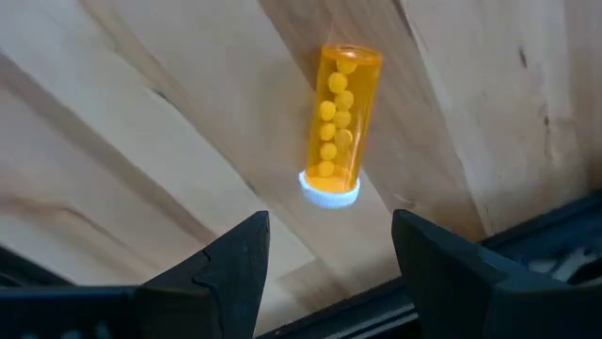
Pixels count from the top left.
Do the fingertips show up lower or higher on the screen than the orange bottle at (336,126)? Lower.
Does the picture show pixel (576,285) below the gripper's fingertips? Yes.
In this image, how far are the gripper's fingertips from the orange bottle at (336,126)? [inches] 1.7 inches.
